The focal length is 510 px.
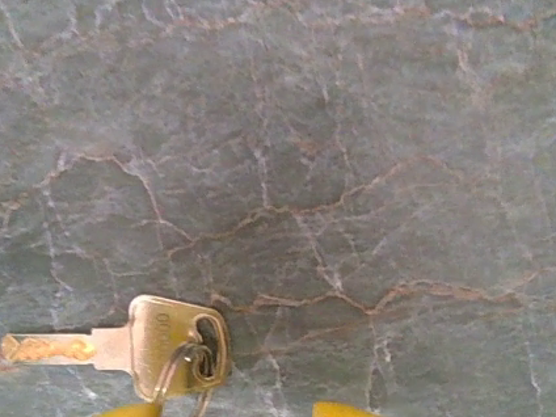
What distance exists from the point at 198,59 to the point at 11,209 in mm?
53

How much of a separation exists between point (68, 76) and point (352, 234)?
0.07 m

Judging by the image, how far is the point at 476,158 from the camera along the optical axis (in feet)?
0.35

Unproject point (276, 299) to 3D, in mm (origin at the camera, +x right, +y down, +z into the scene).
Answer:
(-1, 20, 110)

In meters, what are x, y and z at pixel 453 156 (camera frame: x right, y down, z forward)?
(0.035, -0.010, 0.106)

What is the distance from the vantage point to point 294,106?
105mm

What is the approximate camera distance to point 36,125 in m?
0.11

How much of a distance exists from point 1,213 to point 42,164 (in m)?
0.01

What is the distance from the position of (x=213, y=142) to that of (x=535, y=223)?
6.7cm

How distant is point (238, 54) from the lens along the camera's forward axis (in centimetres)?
10.4

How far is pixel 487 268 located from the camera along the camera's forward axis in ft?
0.35

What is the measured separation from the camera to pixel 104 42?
4.10 inches

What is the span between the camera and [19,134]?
0.11 m

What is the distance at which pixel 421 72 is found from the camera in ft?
0.34

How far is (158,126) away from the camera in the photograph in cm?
10.6

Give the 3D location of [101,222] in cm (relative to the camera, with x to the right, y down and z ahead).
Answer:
(-3.8, 0.3, 10.9)

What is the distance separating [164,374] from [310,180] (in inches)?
2.08
